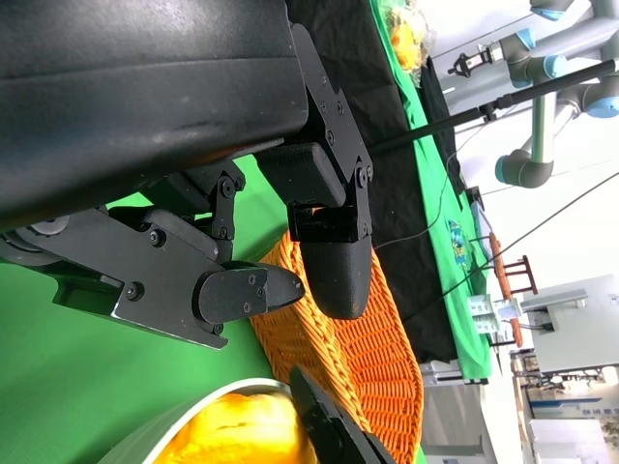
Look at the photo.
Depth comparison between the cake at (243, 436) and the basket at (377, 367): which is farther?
The basket.
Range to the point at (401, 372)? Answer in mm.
503 mm.
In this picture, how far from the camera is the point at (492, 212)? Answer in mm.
1998 mm.
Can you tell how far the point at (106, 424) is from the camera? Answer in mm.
231 mm.
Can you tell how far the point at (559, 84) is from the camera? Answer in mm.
739 mm.
